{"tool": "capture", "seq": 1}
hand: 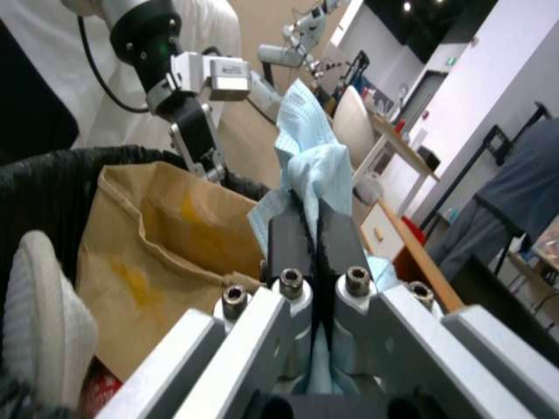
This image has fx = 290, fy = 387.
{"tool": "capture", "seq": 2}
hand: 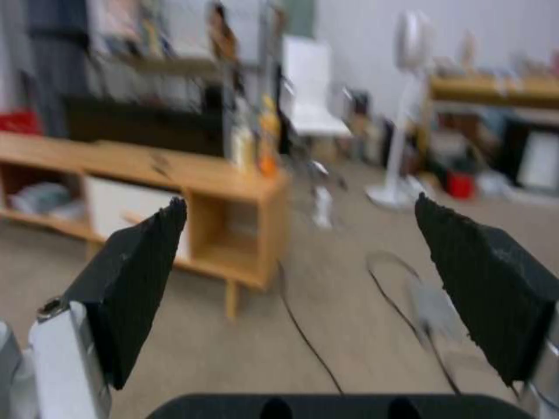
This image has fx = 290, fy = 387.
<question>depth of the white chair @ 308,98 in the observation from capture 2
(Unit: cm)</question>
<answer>Approx. 241.2 cm</answer>
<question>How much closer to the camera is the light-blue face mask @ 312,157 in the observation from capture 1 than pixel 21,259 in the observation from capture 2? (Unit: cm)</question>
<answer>112.8 cm</answer>
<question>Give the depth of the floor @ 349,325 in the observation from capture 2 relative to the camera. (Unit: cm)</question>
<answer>Approx. 103.8 cm</answer>
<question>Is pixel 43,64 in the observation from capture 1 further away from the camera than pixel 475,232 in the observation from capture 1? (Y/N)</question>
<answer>N</answer>
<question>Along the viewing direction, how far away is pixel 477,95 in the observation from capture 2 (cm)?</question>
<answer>Approx. 258.0 cm</answer>
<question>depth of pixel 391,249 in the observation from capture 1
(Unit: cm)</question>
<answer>Approx. 160.7 cm</answer>
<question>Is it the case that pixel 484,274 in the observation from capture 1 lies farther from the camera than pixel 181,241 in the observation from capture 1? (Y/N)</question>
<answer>Y</answer>
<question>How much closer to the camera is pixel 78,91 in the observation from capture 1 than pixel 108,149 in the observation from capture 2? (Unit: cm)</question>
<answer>83.6 cm</answer>
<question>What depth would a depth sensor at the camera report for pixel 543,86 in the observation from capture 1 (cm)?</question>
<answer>Approx. 317.0 cm</answer>
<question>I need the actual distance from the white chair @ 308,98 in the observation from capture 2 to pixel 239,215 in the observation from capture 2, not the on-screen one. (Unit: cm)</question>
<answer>Approx. 144.4 cm</answer>
